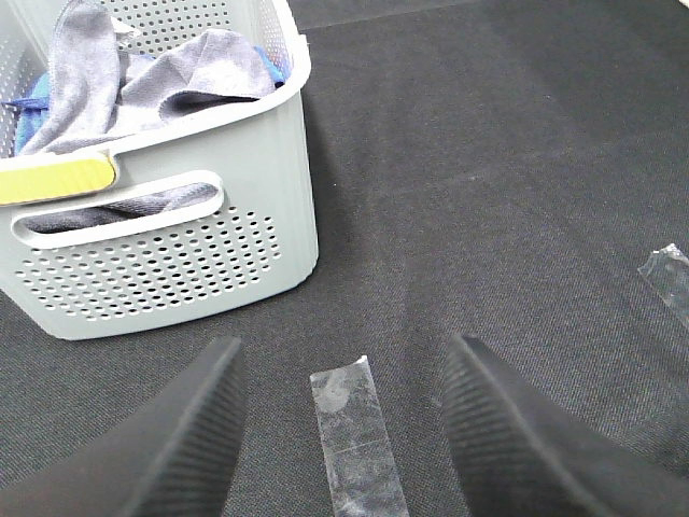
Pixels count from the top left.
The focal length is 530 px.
The point at (x=407, y=373) and the point at (x=192, y=134) differ in depth, and the closer of them is the point at (x=192, y=134).
Relative to the camera, the point at (x=89, y=235) sits at a depth of 32.0 centimeters.
The distance from the camera to the point at (x=136, y=214) comes out to 33.4 centimeters.
The distance from the point at (x=333, y=79) to the point at (x=407, y=373) is 38.2 centimeters.
In this image, the depth of the point at (x=114, y=467) is roughly 6.9 centimeters.
A straight line from the point at (x=136, y=214) to the point at (x=192, y=134) would be 8.1 centimeters long.
The distance separating the point at (x=114, y=467) and the point at (x=89, y=235) is roughly 28.0 centimeters.
